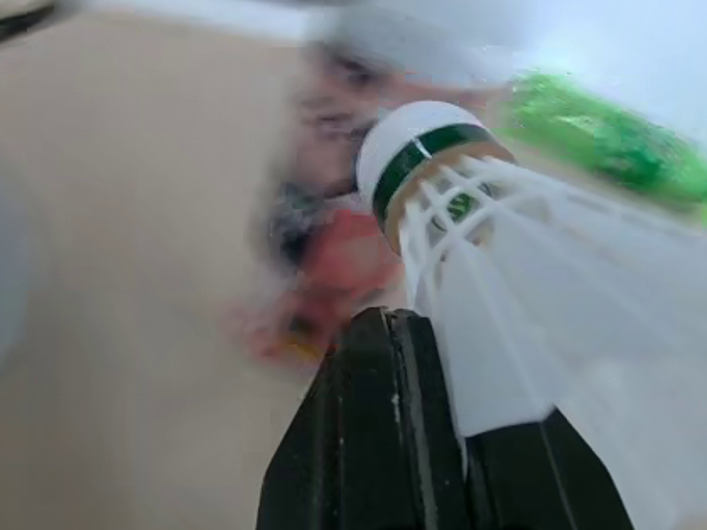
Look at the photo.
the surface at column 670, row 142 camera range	645 millimetres.
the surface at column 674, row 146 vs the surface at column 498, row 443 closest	The surface at column 498, row 443.
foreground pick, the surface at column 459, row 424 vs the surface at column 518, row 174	The surface at column 459, row 424.
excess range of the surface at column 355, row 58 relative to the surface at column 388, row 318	136 millimetres.
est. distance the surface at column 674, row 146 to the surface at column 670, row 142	5 millimetres.
